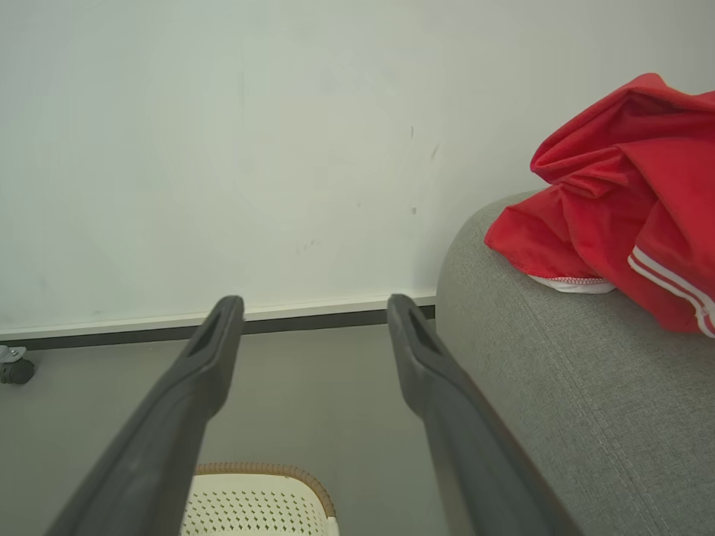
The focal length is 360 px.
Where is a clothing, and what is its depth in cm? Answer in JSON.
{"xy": [671, 209], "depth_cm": 19.5}
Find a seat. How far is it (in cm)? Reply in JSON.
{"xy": [596, 416], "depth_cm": 23.2}
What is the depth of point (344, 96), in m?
0.50
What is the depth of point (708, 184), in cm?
19.2
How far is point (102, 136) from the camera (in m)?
0.55
